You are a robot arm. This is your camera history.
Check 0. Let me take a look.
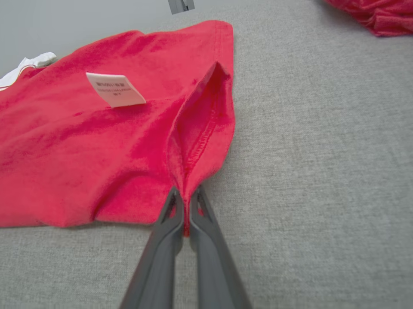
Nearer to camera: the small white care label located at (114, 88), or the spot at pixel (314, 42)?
the small white care label located at (114, 88)
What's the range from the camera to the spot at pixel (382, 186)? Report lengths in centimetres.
11.3 centimetres
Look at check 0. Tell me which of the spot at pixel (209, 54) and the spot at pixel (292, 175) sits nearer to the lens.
the spot at pixel (292, 175)
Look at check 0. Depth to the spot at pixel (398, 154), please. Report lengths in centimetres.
12.0 centimetres
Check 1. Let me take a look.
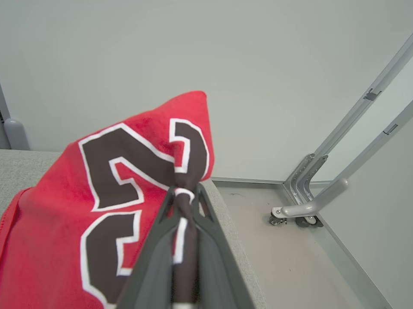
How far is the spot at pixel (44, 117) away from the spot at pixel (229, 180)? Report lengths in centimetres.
62.2 centimetres
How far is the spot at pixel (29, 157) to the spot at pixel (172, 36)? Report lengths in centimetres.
34.4 centimetres
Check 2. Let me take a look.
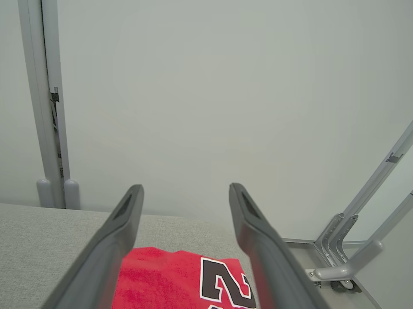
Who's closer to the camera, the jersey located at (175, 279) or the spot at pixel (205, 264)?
the jersey located at (175, 279)
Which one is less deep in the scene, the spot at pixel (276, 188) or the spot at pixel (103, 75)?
the spot at pixel (103, 75)
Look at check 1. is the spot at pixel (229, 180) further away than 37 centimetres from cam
yes
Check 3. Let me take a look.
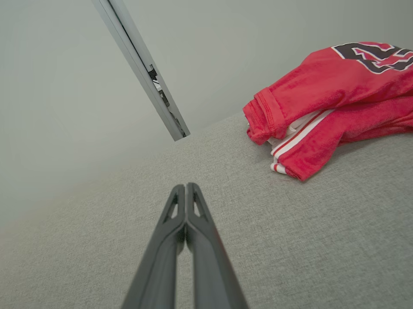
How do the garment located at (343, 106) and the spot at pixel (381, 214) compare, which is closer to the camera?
the spot at pixel (381, 214)
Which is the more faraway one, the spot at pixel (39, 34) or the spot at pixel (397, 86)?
the spot at pixel (39, 34)
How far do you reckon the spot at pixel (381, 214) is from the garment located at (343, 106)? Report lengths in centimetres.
11.6 centimetres
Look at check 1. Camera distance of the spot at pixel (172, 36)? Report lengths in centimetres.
43.0 centimetres
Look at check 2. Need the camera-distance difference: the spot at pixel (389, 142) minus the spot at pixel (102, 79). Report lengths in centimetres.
22.9 centimetres
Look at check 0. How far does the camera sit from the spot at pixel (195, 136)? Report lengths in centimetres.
13.2 centimetres
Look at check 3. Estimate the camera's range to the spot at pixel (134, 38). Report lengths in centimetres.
58.1 centimetres
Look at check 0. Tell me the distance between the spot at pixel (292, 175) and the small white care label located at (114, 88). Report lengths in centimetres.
12.6 centimetres
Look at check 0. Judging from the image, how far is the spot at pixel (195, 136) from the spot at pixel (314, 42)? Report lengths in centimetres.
14.2 centimetres
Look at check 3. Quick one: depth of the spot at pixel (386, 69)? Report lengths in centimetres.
24.1 centimetres
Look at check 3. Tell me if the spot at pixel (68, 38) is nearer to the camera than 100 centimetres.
yes
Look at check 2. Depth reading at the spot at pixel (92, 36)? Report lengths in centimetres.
41.9 centimetres
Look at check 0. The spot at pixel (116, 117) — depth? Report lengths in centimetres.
15.5 centimetres
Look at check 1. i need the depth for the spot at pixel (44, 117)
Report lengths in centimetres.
46.9 centimetres
